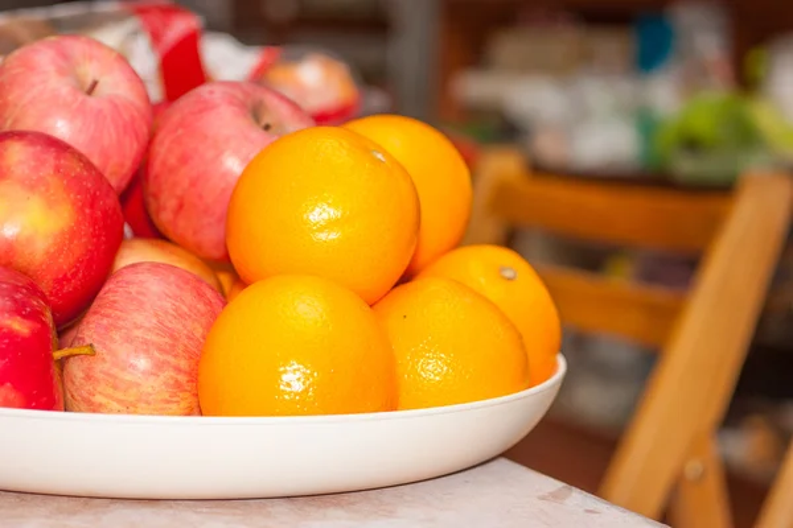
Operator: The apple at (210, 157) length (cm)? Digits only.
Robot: 7.7
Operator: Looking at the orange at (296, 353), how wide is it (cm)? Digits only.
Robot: 7.4
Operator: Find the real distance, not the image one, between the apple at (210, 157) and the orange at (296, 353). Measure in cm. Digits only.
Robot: 13.0
